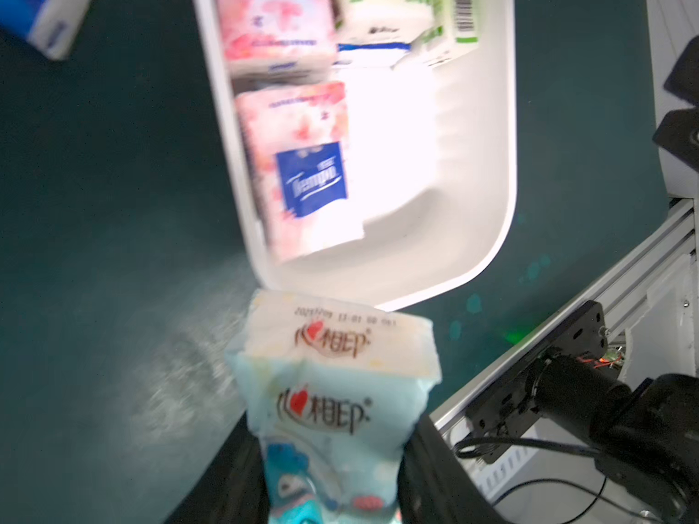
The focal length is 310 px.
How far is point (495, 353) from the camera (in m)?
0.297
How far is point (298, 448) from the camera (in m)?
0.072
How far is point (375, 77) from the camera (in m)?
0.207
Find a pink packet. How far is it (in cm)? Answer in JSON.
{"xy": [293, 120], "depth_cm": 13.6}
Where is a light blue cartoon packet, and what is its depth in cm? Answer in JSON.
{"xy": [333, 364], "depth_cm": 6.7}
